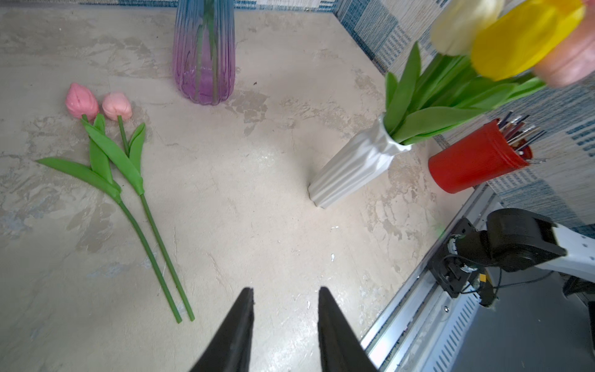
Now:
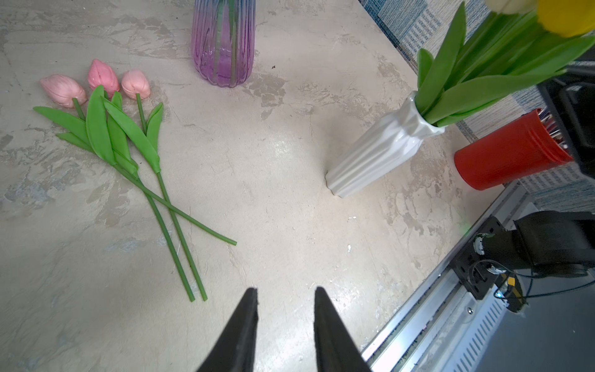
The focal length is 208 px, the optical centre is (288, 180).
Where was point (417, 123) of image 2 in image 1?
[386, 143]
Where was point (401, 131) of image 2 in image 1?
[373, 149]
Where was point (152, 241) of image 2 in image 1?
[136, 264]
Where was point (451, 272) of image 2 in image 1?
[428, 273]
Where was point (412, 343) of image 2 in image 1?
[394, 344]
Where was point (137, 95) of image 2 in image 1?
[118, 117]
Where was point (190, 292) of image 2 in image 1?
[177, 313]
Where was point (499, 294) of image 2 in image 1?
[472, 290]
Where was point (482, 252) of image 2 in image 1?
[456, 252]
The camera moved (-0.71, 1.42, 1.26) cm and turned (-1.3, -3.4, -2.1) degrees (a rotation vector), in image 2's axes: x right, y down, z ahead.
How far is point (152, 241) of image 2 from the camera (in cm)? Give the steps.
Same point in image 1: (136, 264)
Lens distortion: small
Corrected for the turn = (136, 264) rotated by (1.3, 3.4, 2.1) degrees = (153, 250)
Disparity in y = 250 - 241 = 9 px, too small to triangulate
Depth by eye: about 25.5 cm
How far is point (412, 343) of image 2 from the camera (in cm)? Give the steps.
Same point in image 1: (394, 344)
Lens distortion: small, but non-square pixels can throw off triangulation
Depth by eye: about 31.0 cm
